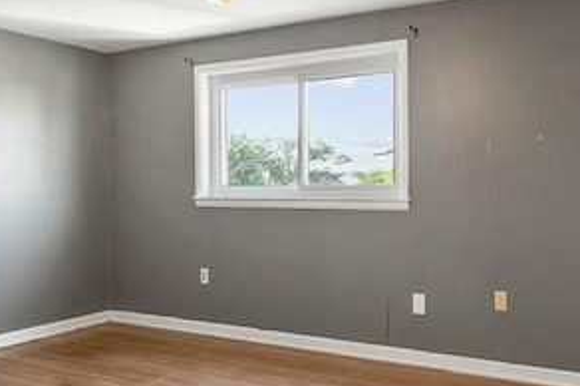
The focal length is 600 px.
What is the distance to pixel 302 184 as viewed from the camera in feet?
14.0

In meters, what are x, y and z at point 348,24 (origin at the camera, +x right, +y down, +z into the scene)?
(0.40, -1.11, 3.96)

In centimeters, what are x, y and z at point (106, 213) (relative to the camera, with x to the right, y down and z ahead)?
(-151, 18, 522)

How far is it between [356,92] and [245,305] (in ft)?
5.69

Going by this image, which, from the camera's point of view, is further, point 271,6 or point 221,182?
point 221,182

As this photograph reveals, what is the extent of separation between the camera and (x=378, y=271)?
3.82m

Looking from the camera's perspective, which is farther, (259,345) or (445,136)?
(259,345)

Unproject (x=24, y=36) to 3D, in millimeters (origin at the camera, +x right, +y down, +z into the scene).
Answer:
(-1912, -1135, 4666)

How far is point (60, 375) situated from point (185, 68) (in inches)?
93.4

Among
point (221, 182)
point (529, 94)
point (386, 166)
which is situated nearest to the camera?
point (529, 94)

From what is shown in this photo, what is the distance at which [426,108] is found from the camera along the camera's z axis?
363 centimetres

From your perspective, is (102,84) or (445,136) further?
(102,84)

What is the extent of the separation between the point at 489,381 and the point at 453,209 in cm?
101

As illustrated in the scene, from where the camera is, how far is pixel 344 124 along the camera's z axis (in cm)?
410

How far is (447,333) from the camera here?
3.53 meters

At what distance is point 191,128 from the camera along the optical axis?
4.73m

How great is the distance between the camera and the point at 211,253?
461 cm

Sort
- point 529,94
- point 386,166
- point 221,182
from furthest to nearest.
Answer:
point 221,182
point 386,166
point 529,94

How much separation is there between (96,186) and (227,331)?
5.61ft

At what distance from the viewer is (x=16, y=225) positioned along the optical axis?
461 cm

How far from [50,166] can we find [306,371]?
262cm

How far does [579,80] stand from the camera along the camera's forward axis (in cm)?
311

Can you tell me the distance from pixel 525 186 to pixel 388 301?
1.14m
